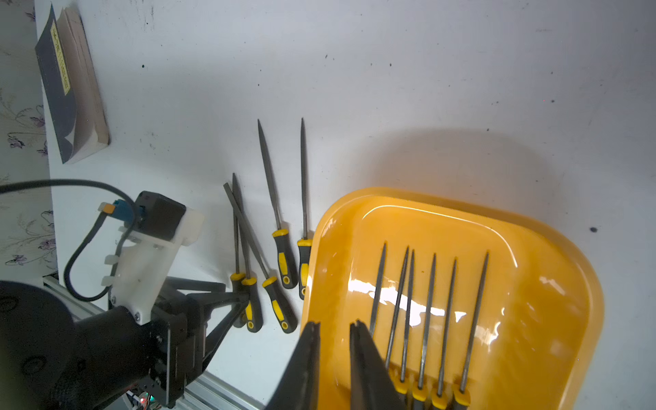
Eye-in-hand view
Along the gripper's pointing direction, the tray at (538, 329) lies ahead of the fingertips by 4.6 centimetres.
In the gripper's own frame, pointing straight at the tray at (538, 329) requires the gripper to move down.
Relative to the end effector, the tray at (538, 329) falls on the right.
